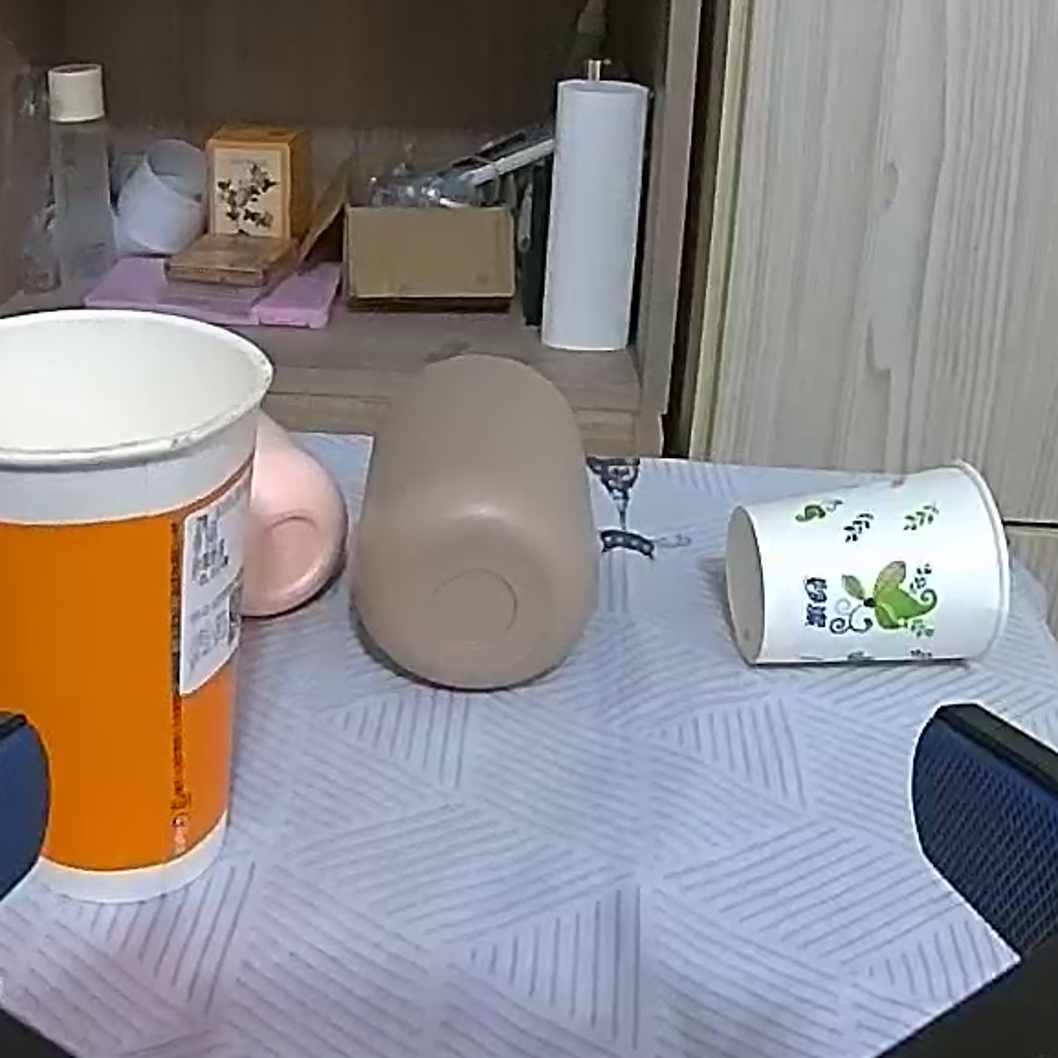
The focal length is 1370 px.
> In which direction, rightward or leftward from the camera, would a sideways sweep of the brown cup at [473, 549] bring it into contact with the pink cup at [294, 523]?
1) leftward 2) rightward
1)
> For someone opposite the camera, to bring the brown cup at [473, 549] closer to the pink cup at [294, 523], should I say move it to your right or left?
1) right 2) left
1)
